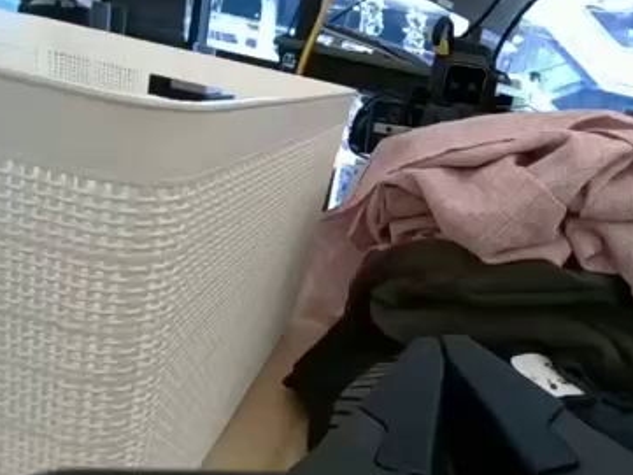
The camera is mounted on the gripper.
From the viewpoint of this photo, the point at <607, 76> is 3.5 metres away.
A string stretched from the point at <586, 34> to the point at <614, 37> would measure 0.2 metres.
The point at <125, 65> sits 0.5 metres from the camera.
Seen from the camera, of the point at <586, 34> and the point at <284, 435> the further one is the point at <586, 34>.
